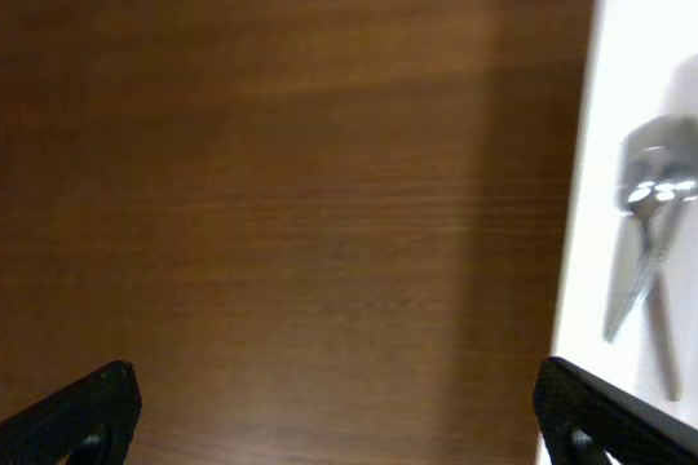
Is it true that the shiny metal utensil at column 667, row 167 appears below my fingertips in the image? no
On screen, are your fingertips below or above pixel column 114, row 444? above
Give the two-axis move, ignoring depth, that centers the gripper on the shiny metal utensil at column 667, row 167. right: 0.176 m, then up: 0.006 m
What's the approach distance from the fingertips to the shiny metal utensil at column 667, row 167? about 0.145 m
